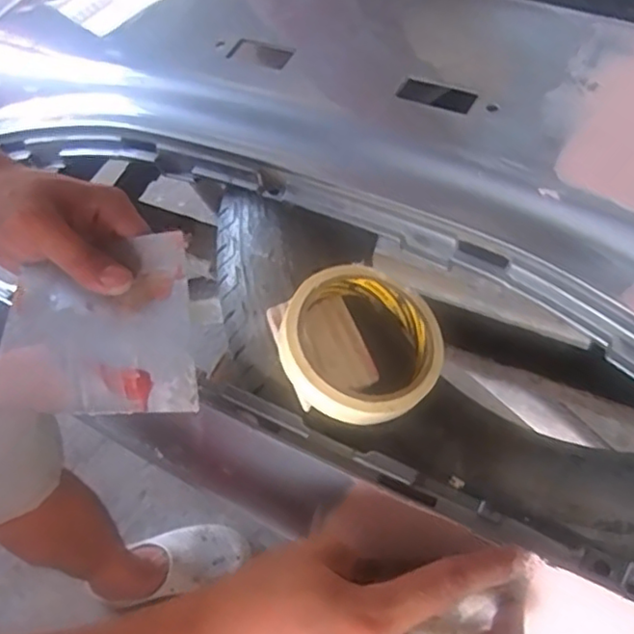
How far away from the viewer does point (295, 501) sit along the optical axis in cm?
37.4

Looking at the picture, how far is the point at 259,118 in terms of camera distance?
17.71 inches

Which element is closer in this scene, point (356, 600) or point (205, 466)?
point (356, 600)

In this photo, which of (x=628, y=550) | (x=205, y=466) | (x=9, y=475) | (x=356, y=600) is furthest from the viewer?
(x=9, y=475)

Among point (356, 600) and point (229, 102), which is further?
point (229, 102)

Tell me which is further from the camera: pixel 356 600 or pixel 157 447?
pixel 157 447

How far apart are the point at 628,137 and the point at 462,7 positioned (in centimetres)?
16.6

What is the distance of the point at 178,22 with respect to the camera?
51.5cm

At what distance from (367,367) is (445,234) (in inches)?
3.60

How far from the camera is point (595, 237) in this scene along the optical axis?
0.347 meters

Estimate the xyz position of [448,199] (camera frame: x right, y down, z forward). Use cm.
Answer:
(7.7, -6.8, 37.7)

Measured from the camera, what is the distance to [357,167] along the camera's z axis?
407 mm

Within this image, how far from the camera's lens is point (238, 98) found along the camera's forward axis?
0.459 metres

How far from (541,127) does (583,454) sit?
19.7cm

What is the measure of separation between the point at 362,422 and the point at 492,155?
0.565ft

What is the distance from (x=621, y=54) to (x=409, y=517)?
12.31 inches

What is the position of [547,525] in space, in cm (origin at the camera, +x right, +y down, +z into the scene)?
(12.4, 11.2, 33.5)

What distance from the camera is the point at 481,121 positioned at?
0.389 meters

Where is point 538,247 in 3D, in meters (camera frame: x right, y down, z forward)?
(0.123, -0.039, 0.354)

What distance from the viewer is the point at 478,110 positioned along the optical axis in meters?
0.395

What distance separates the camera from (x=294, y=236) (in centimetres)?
44.1

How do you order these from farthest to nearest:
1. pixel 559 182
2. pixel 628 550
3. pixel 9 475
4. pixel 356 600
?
pixel 9 475 > pixel 559 182 > pixel 628 550 > pixel 356 600

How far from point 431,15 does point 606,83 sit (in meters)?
0.135
